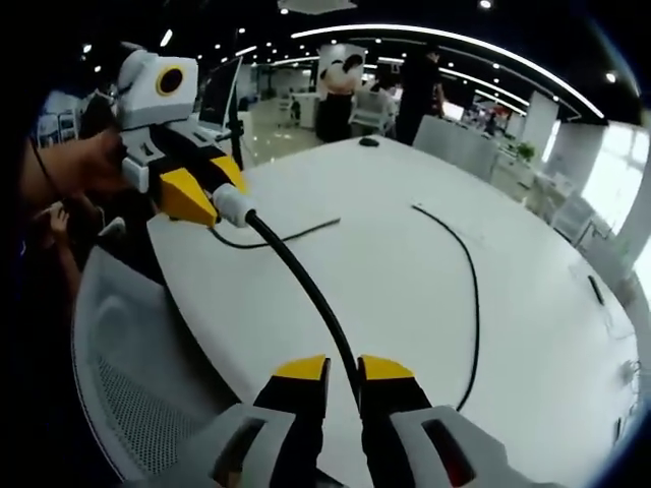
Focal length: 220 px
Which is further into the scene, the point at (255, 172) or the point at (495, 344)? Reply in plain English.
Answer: I'd go with the point at (255, 172).
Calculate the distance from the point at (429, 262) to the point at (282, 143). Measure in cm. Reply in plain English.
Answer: It comes to 342.6 cm.
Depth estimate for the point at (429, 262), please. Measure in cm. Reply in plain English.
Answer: Roughly 40.9 cm.
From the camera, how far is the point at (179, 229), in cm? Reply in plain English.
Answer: 40.8 cm or so.
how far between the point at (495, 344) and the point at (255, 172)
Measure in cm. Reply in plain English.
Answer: Roughly 76.7 cm.
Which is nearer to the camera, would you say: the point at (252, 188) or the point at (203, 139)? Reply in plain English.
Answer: It's the point at (203, 139).
